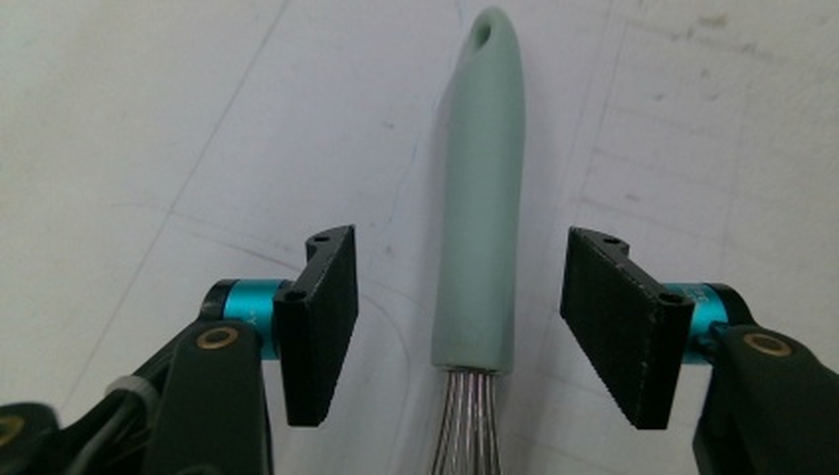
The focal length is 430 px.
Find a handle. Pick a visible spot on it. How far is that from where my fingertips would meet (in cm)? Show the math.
Where the fingertips would meet: at (456, 265), depth ≈ 11.4 cm
Handle: at (479, 198), depth ≈ 12.2 cm
Ahead = object depth - fingertip depth = 12.2 - 11.4 = 0.8 cm
Right of the fingertips ≈ 0.7 cm
Down from the fingertips ≈ -1.8 cm
Distance = √(ahead² + right² + down²) = √(0.8² + 0.7² + (-1.8)²) = 2.1 cm
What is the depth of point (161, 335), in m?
0.137
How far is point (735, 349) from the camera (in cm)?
6.4
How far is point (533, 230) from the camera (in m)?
0.144
